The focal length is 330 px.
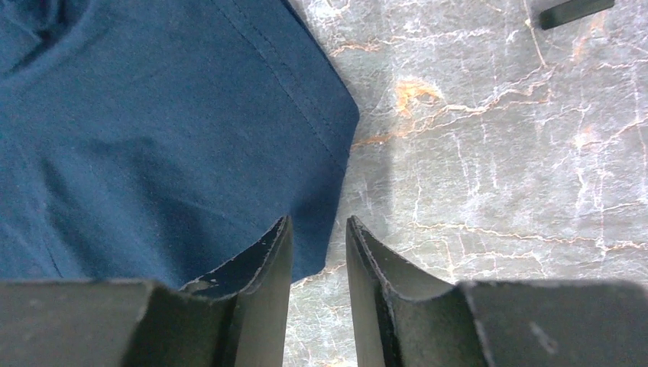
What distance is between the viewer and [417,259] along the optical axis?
16.7 cm

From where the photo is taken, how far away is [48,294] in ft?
0.111

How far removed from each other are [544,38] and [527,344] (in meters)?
0.152

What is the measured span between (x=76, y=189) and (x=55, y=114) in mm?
36

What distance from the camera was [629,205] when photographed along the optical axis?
0.515 ft

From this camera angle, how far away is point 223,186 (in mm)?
157

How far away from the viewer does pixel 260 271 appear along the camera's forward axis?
0.276 feet

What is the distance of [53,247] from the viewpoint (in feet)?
0.551

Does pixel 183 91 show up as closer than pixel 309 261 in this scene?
Yes

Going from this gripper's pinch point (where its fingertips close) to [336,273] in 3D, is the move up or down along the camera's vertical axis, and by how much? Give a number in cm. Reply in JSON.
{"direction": "down", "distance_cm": 2.9}

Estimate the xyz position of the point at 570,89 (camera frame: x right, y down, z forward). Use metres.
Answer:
(0.109, -0.042, 0.144)

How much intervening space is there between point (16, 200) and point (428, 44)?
8.21 inches

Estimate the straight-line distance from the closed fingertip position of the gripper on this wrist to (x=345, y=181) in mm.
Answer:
23

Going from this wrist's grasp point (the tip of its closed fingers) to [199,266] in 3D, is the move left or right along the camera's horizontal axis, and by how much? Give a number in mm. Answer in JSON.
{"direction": "left", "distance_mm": 60}

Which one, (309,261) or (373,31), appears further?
(309,261)

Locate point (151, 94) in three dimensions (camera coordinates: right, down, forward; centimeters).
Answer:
(-7.6, -4.0, 14.7)

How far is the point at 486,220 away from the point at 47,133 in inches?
8.35

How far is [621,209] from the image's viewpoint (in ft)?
0.517

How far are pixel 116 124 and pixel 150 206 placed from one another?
0.134 ft

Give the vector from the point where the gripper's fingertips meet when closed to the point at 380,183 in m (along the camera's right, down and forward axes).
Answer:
(0.029, -0.017, 0.007)

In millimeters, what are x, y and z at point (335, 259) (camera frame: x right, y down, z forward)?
(6, 38, 167)

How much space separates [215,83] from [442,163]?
109mm

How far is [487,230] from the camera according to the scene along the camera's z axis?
162 mm

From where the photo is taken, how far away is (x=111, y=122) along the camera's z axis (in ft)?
0.493
